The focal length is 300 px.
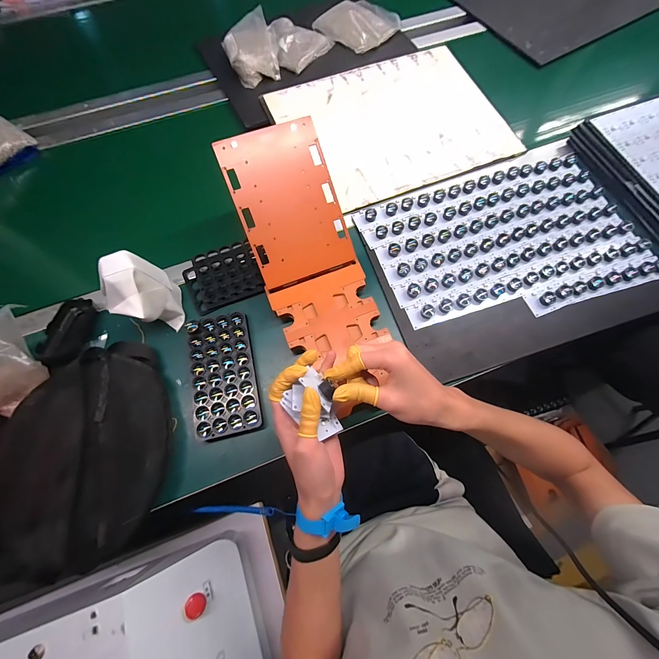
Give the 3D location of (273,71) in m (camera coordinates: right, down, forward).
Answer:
(-0.132, -0.607, 0.697)

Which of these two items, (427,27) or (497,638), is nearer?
(497,638)

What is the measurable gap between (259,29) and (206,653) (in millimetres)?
1206

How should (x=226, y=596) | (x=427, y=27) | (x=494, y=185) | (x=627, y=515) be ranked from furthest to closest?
(x=427, y=27) → (x=494, y=185) → (x=226, y=596) → (x=627, y=515)

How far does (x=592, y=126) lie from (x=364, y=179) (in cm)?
47.0

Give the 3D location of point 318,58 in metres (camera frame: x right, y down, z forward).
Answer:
(-0.026, -0.663, 0.726)

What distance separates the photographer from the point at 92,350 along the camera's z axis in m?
0.46

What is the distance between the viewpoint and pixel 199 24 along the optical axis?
0.99 m

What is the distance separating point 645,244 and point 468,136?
1.301 feet

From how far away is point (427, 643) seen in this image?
25.3 cm

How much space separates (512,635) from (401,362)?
23.2 cm

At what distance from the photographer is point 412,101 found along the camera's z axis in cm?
67.6

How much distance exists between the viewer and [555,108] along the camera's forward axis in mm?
1175

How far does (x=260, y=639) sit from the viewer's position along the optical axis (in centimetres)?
49.4

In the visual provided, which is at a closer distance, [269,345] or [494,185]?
[269,345]

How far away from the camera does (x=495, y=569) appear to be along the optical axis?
325 mm

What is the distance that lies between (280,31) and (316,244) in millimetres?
671

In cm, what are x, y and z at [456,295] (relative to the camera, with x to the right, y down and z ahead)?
(22.6, -6.0, 52.6)

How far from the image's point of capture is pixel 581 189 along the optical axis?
1.965 ft

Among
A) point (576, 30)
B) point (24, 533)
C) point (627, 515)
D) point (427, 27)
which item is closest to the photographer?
point (627, 515)

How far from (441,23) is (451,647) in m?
1.28

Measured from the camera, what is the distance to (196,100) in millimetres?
702

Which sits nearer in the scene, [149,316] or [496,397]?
[149,316]
